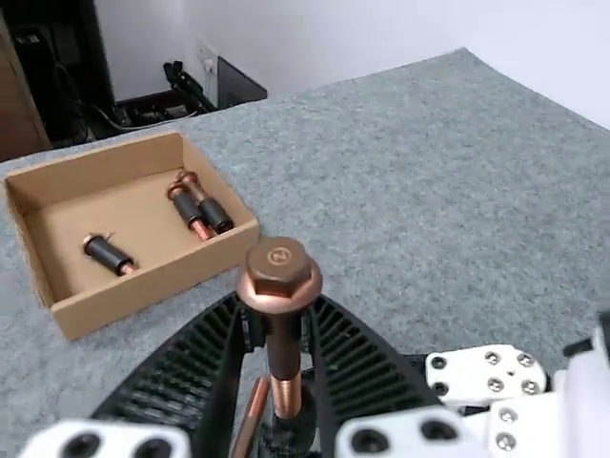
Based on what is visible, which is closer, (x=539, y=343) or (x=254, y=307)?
(x=254, y=307)

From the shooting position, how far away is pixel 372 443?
7.6 cm

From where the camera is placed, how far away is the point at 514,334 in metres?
0.315

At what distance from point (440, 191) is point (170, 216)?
266mm

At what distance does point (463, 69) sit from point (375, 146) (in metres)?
0.249

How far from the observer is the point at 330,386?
0.090 meters

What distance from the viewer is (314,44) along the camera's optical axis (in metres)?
0.959

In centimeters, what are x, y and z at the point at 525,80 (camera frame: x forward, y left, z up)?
(61.3, -32.8, 20.3)

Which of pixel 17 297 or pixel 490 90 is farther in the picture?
pixel 490 90

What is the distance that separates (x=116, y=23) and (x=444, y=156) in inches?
52.69

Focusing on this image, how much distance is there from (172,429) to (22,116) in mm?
1182

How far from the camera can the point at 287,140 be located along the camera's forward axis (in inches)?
20.10

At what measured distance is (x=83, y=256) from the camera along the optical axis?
14.20 inches

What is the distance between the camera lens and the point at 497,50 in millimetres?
631

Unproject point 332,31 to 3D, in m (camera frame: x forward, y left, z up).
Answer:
(0.896, -0.080, 0.397)

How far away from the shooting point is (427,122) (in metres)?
0.533

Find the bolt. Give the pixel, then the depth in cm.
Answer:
(279, 285), 11.1 cm

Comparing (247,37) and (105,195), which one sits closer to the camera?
(105,195)
